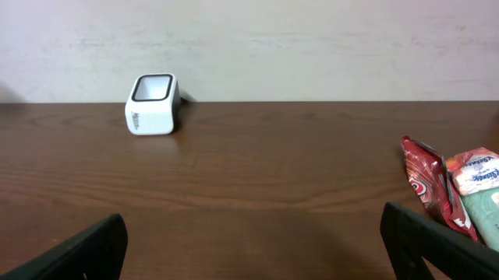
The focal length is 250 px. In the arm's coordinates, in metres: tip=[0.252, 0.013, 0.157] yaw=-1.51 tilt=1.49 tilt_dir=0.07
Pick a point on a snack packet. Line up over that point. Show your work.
Snack packet: pixel (430, 182)
Going straight down, the gripper lands: below the image
Gap right in the image ≈ 0.235 m
Gap up in the image ≈ 0.198 m
Image right, in the arm's axes = (cos(yaw), sin(yaw)) = (cos(-1.51), sin(-1.51)) = (0.061, -0.998)
Image up, in the arm's axes = (-sin(yaw), cos(yaw)) = (0.998, 0.061)
Move = gap right × image right + gap up × image up = 0.235 × (0.061, -0.998) + 0.198 × (0.998, 0.061) = (0.212, -0.222) m
Target = tip + move = (0.252, 0.013) + (0.212, -0.222) = (0.464, -0.209) m
Length of the move = √(0.212² + (-0.222)²) = 0.307 m
Lined up before moving (within 0.02 m)? 0.307 ≥ 0.02, so no
